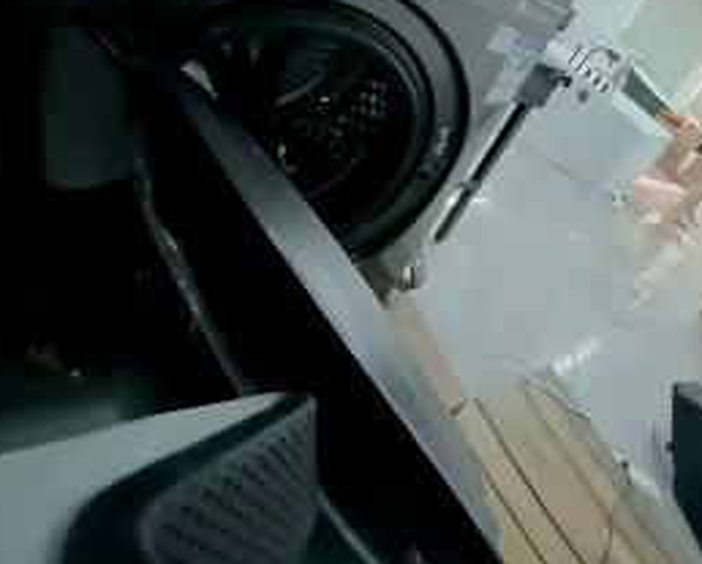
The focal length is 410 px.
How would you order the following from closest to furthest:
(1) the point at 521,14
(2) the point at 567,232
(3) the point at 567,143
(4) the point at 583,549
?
(1) the point at 521,14 → (4) the point at 583,549 → (2) the point at 567,232 → (3) the point at 567,143

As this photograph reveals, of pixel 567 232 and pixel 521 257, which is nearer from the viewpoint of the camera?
pixel 521 257

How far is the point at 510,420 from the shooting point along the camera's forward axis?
3.592 feet

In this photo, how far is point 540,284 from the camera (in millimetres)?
1727

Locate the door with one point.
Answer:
(314, 322)

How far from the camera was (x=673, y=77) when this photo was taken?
13.092 ft

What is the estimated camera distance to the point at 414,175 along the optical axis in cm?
58.8

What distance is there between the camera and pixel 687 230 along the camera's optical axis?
9.037 feet

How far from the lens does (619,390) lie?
4.624 ft

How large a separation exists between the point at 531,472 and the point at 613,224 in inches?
81.86

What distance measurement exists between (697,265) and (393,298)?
9.138 feet

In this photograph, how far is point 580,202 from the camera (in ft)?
7.955

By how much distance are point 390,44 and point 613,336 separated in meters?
1.753

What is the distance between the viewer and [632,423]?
1312 mm

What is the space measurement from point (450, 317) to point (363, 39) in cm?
120.2

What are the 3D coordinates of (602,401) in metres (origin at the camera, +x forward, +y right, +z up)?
(1.357, 0.900, -0.496)

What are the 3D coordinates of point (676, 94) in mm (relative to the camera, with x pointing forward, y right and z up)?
(4021, 4350, 2521)

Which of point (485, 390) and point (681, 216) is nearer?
point (485, 390)
